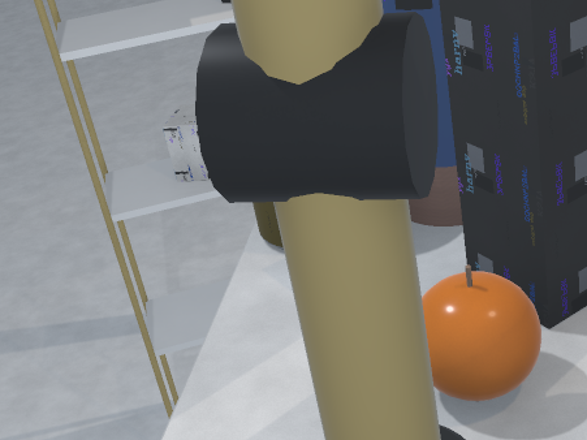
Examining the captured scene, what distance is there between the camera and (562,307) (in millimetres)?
468

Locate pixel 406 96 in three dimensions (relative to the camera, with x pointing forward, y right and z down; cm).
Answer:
(25.7, 3.0, -3.3)

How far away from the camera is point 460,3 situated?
1.401ft

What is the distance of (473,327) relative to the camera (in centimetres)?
40.4

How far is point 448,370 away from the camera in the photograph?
0.41 meters

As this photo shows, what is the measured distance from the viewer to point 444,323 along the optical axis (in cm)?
41.0

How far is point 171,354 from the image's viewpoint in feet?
6.81

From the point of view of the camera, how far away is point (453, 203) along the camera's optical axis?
0.56m

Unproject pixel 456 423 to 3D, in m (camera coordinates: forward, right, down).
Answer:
(0.425, 0.072, 0.091)

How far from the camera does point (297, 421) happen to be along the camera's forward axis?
17.60 inches

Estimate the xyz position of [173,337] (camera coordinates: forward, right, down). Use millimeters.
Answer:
(1648, -199, 197)

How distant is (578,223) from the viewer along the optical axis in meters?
0.45

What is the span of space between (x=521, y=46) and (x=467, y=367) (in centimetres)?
13.9
